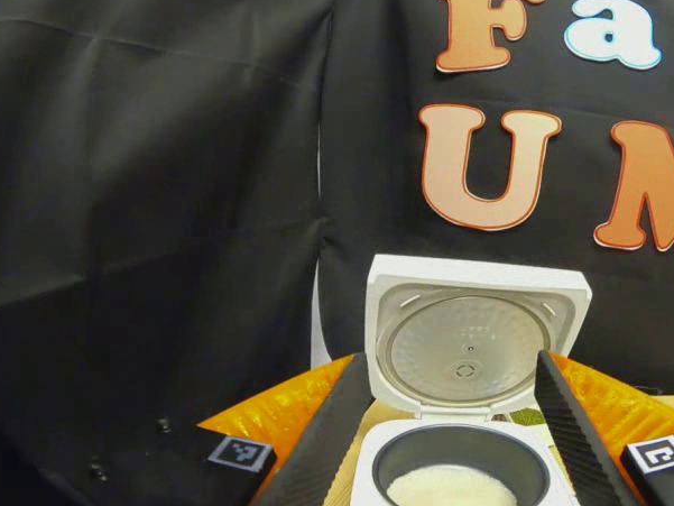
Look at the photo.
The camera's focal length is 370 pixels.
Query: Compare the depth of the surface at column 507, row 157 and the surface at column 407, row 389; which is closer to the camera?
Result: the surface at column 407, row 389
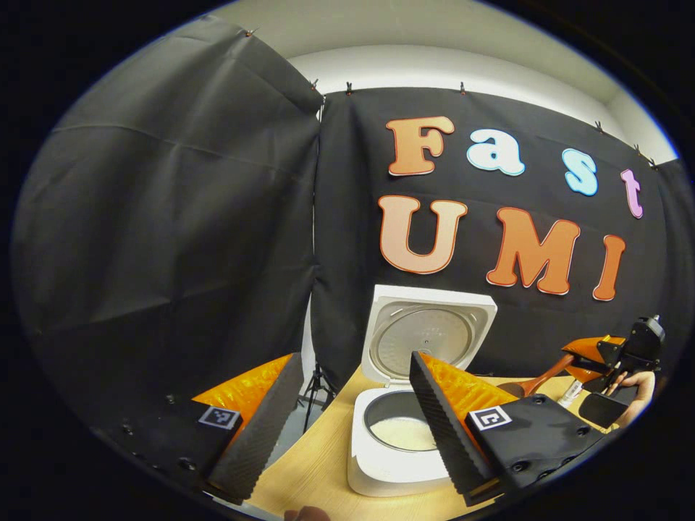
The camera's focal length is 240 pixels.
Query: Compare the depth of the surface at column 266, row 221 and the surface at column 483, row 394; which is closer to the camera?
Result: the surface at column 483, row 394
